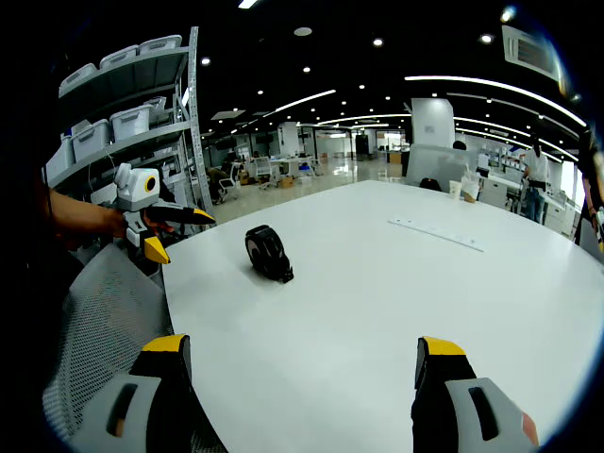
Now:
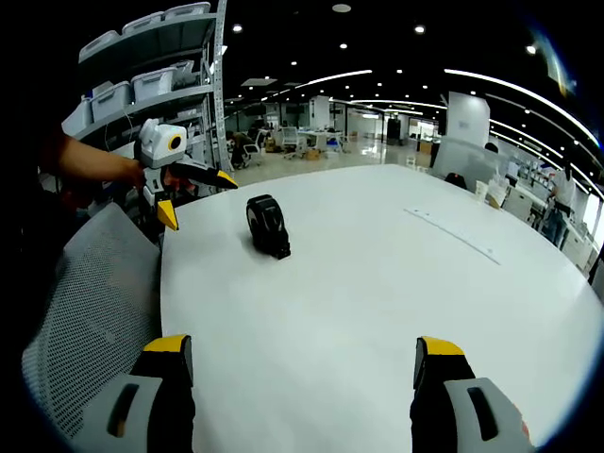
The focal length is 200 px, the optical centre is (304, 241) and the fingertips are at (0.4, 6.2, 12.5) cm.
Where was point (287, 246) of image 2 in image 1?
[290, 270]
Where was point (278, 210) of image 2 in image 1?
[278, 238]
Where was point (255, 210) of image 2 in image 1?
[256, 241]
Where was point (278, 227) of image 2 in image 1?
[279, 254]
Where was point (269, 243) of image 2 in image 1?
[272, 269]
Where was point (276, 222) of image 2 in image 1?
[277, 249]
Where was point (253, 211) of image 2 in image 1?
[254, 242]
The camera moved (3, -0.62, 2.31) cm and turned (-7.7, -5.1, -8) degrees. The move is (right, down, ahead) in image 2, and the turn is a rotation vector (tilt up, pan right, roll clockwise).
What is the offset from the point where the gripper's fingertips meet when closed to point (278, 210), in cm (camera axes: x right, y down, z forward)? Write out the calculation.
Match in image 1: (278, 238)
Lens distortion: small
Corrected for the turn = (278, 238) rotated by (7.7, 5.1, 8) degrees = (298, 209)
Shift in x = 298 − 278 = 20 px
Pixels from centre = 298 − 304 = -6 px
Depth = (focal length × move right − pixels from centre × move ahead) ÷ shift = (200 × 3 − (-6) × 2.31) ÷ 20 = (600 − (-13.86)) ÷ 20 = 613.86 ÷ 20 = 30.7 cm
Right of the camera = (x − centre x) × depth ÷ focal length = (278 − 304) × 30.7 ÷ 200 = -4.0 cm
Down from the camera = (y − centre y) × depth ÷ focal length = (210 − 241) × 30.7 ÷ 200 = -4.8 cm
Offset = (right, down, depth) − fingertips = (-4.0, -4.8, 30.7) − (0.4, 6.2, 12.5) = (-4.4, -11.0, 18.2) cm
Between the fingers? no
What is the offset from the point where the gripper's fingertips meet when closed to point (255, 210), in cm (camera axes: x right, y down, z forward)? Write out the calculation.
Match in image 1: (256, 241)
Lens distortion: small
Corrected for the turn = (256, 241) rotated by (7.7, 5.1, 8) degrees = (276, 209)
Shift in x = 276 − 255 = 21 px
Pixels from centre = 276 − 304 = -28 px
Depth = (focal length × move right − pixels from centre × move ahead) ÷ shift = (200 × 3 − (-28) × 2.31) ÷ 21 = (600 − (-64.68)) ÷ 21 = 664.68 ÷ 21 = 31.7 cm
Right of the camera ≈ -8.0 cm
Down from the camera ≈ -5.0 cm
Offset = (right, down, depth) − fingertips = (-8.0, -5.0, 31.7) − (0.4, 6.2, 12.5) = (-8.4, -11.2, 19.2) cm
Between the fingers? no
